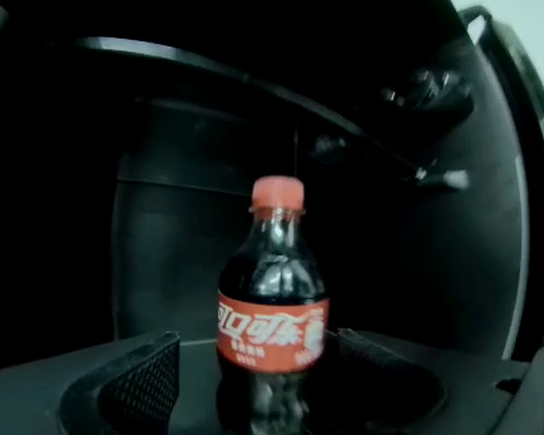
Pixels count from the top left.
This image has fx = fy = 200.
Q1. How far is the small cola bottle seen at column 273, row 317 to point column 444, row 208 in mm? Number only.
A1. 199

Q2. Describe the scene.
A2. A bottle of dark cola with a red cap and a red label with white writing stands upright near the middle. Dark gripper parts reach in from the bottom on either side of it. The surroundings are mostly black and dark grey, with a pale patch at the upper right.

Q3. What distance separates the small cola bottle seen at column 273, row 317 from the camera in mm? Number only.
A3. 76

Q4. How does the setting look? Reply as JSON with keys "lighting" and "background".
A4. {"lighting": "dim", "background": "mostly black and dark grey"}

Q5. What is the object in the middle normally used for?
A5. It is used to hold a drink.

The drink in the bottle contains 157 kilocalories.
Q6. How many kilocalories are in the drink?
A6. 157 kilocalories

